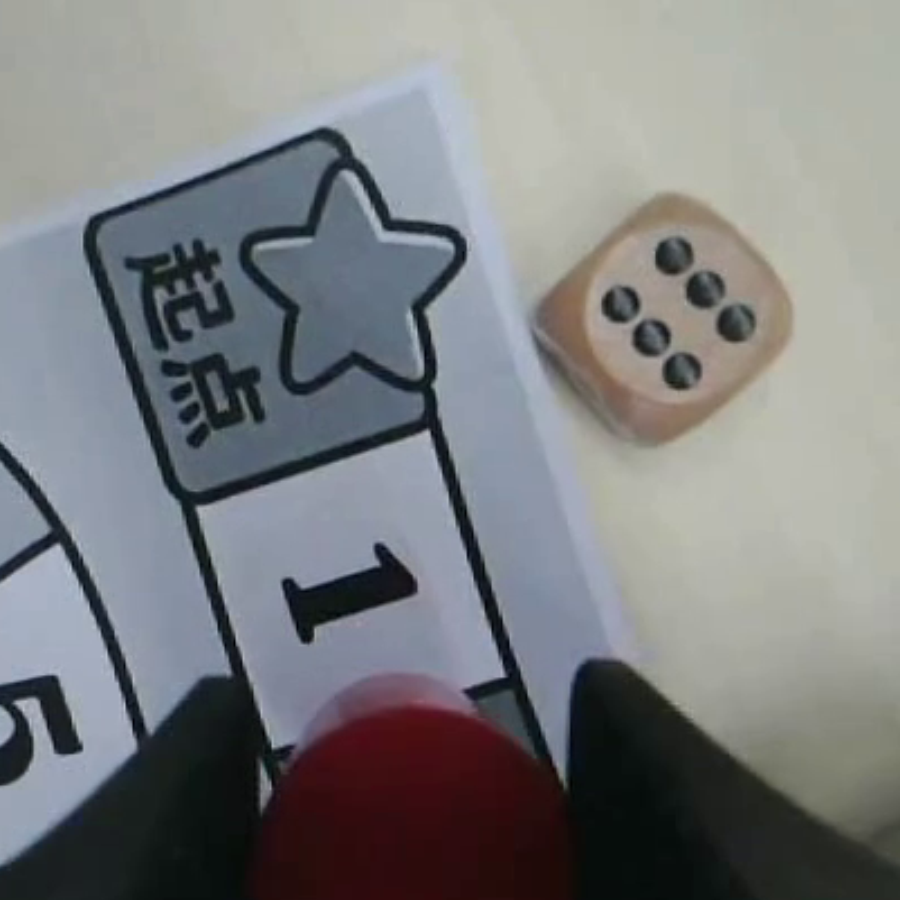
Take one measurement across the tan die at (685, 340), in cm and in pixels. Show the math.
Physical span ≈ 2.9 cm
Edge pixels: (600, 242), (732, 395)
Span in pixels = √((732 - 600)² + (395 - 242)²) = 202 px
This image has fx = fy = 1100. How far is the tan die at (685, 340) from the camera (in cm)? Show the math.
Distance from the camera = focal length × physical span / span in pixels = 1100 × 2.9 / 202 = 15.8 cm
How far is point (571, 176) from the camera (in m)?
0.187
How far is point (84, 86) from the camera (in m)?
0.193
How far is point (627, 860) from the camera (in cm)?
9.6
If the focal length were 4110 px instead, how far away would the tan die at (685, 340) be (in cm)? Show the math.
Distance from the camera = focal length × physical span / span in pixels = 4110 × 2.9 / 202 = 59.0 cm
